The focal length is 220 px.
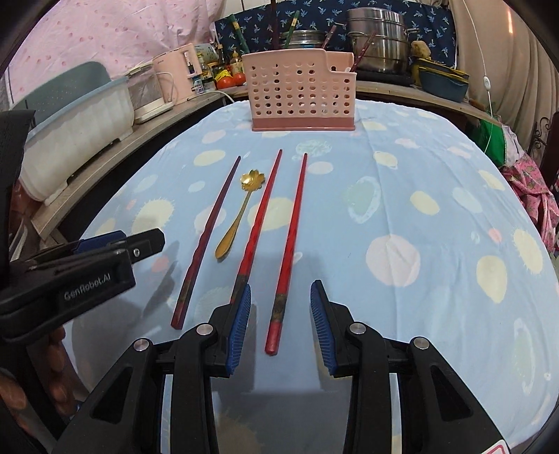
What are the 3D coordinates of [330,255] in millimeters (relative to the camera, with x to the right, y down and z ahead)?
(38, 16, 163)

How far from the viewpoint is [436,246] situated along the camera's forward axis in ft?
0.497

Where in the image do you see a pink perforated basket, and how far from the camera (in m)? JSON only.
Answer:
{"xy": [300, 94], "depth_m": 0.305}

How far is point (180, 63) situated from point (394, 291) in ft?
3.122

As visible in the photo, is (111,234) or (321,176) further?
(321,176)

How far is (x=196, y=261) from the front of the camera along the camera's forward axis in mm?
173

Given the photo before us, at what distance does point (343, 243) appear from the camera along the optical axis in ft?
0.553

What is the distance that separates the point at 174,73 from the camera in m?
0.581

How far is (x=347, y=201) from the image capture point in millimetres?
202

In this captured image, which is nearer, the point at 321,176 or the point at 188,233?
the point at 188,233

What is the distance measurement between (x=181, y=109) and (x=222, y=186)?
19.16 inches

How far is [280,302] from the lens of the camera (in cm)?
13.8

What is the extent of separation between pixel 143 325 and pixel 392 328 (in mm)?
182

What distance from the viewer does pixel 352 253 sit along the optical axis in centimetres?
16.1

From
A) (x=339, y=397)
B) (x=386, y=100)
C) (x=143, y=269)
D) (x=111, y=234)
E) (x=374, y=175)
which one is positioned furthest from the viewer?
(x=386, y=100)

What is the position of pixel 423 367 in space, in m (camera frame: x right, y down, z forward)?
(0.048, 0.045, 0.051)

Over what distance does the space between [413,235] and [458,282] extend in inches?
2.32

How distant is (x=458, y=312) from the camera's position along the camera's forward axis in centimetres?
11.0
